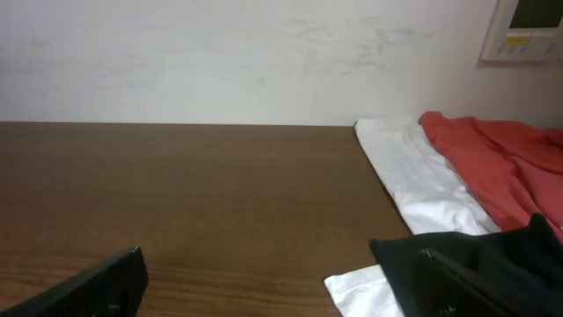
Find the depth of the point at (307, 93).
~59.4 centimetres.
how far between the point at (307, 93) and the point at (418, 217)
~33.7 centimetres.
The point at (403, 224) and the point at (391, 291): which is further from the camera?
The point at (403, 224).
Report the depth value at the point at (315, 234).
~33.7 centimetres.
When you look at this photo, can you tell me which of the two, the point at (418, 217) or the point at (372, 274), is positioned farther away from the camera that took it?
The point at (418, 217).
